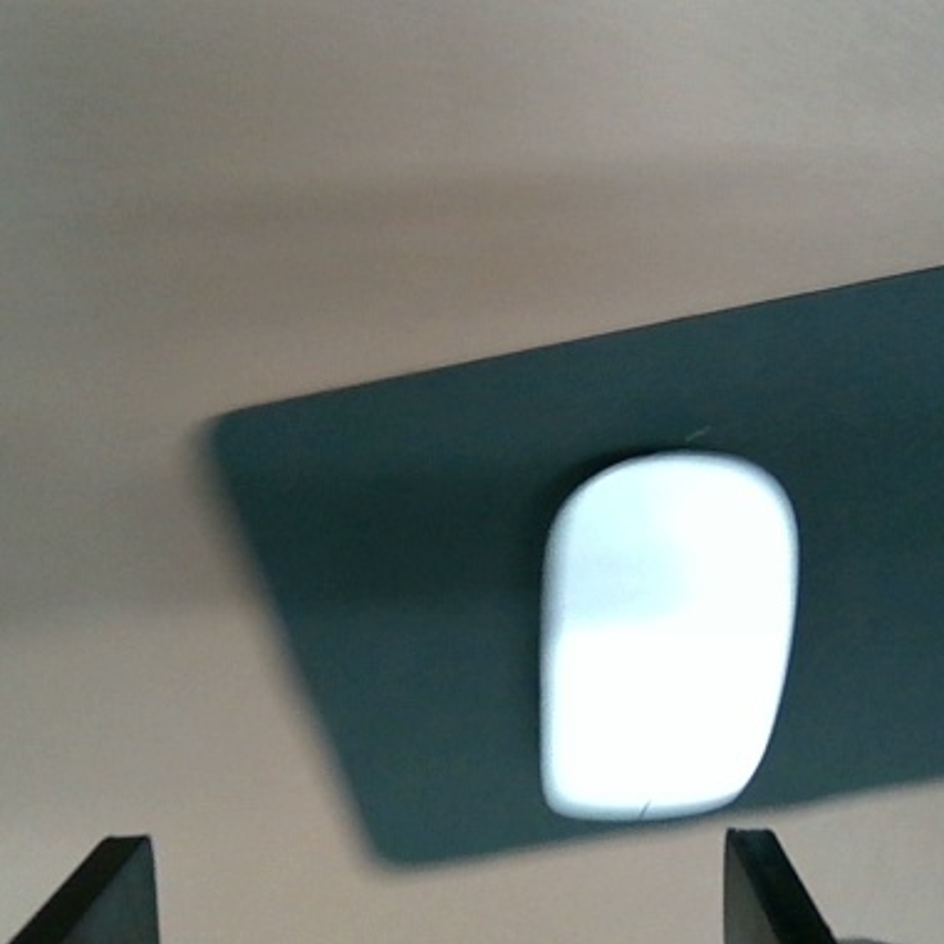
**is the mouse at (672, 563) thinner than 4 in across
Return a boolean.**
True

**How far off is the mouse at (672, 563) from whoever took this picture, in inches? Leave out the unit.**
9.0

